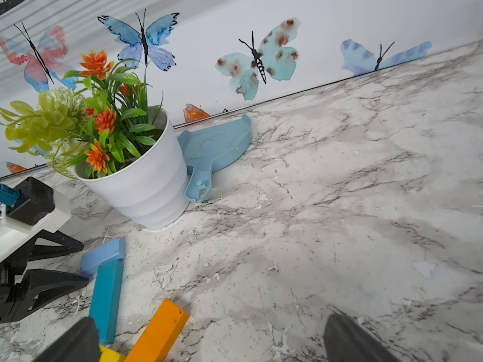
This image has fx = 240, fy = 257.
- I'm teleoperating. How do I nudge the gripper in its own frame to get to the orange block at 146,356?
- Left by 0.059 m; down by 0.144 m; forward by 0.078 m
- The light-blue block at 112,251 sits on which side of the fingers, left or right?
- Left
- Is 0.25 m more than the distance from the fingertips to the blue scoop? Reply YES or NO.
- NO
- How far back from the lens is the light-blue block at 112,251?
- 0.325 m
